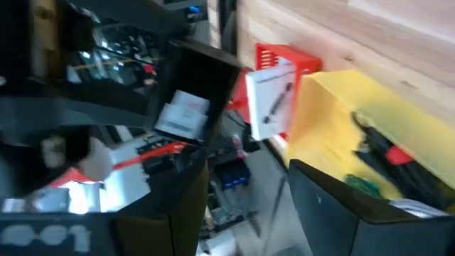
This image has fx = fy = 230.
Should the TCP slide left or right to align with the white carded package at 271,100?
Answer:
right
What forward distance along the approach axis separates the fingertips from the white carded package at 271,100?
Answer:
26.5 cm
